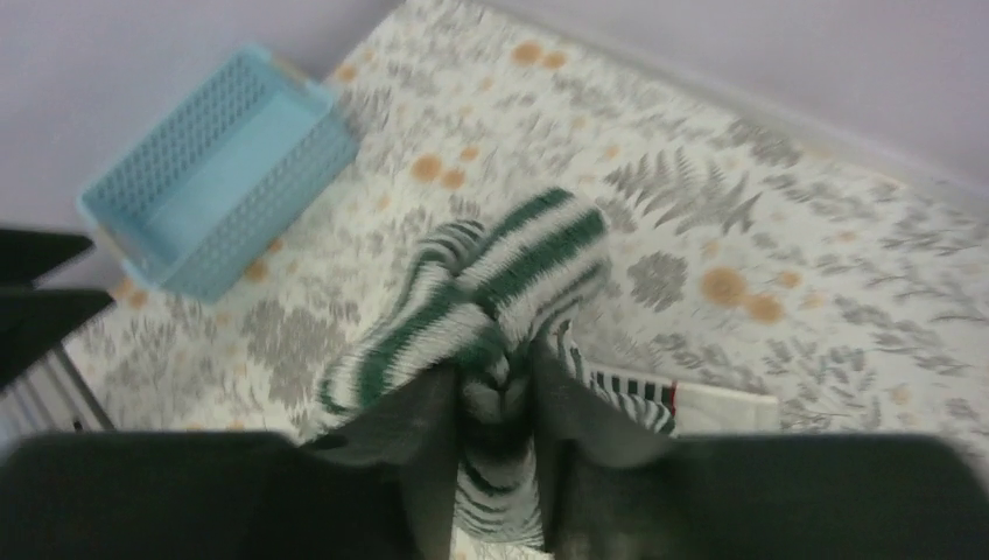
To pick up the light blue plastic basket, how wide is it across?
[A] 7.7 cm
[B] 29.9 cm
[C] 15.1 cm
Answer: B
